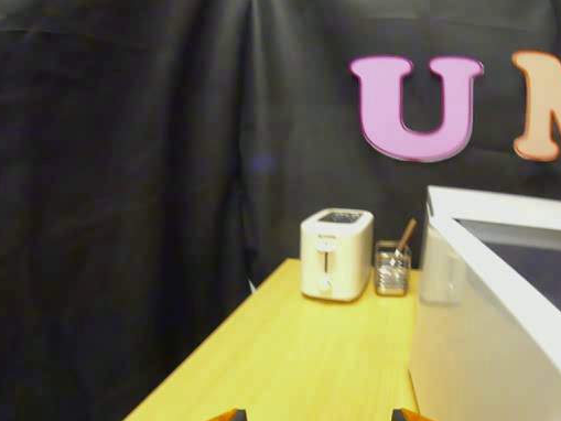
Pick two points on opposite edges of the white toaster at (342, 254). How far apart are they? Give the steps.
Actual span ≈ 13.0 cm
Edges: (300, 253), (370, 256)
Span in the image = √((370 − 300)² + (256 − 253)²) = 70 px
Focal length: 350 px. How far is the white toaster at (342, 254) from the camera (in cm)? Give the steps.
Depth = focal length × actual span ÷ span in the image = 350 × 13.0 ÷ 70 = 65.0 cm
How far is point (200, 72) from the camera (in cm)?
64.2
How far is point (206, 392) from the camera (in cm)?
39.2
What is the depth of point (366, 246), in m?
0.674
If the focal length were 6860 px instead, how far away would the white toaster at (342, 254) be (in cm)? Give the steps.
Depth = focal length × actual span ÷ span in the image = 6860 × 13.0 ÷ 70 = 1274.0 cm
